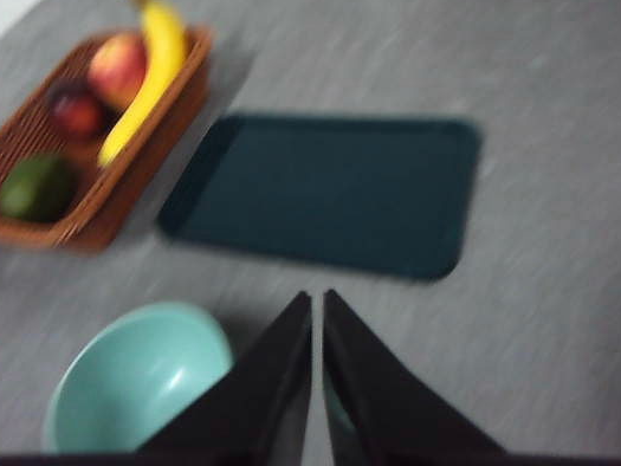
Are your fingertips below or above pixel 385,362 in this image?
above

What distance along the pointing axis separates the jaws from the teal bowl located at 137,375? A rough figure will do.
20 centimetres

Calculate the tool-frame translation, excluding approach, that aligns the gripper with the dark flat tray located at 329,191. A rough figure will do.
right by 1 centimetre, then down by 10 centimetres

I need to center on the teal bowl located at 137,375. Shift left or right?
left

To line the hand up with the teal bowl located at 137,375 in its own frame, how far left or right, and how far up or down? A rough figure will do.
left by 12 centimetres and down by 19 centimetres

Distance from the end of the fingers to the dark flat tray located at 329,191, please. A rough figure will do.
34 centimetres

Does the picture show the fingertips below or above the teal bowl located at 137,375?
above

